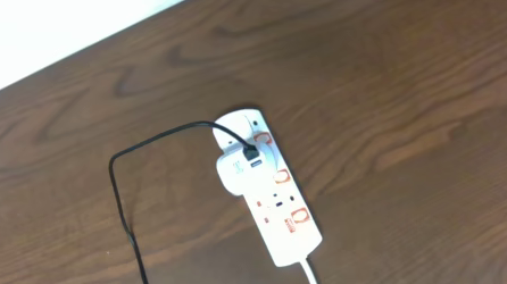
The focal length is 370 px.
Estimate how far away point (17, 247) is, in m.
0.522
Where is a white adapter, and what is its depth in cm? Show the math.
Position in the image: (256, 178)
Edges: (225, 114), (299, 262)
Size in the image = √((299 − 225)² + (262 − 114)²) = 165 px
Real size ≈ 21.1 cm
Distance = focal length × real size / size in the image = 370 × 21.1 / 165 = 47.3 cm
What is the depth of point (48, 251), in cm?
51.5
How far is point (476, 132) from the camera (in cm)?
46.2
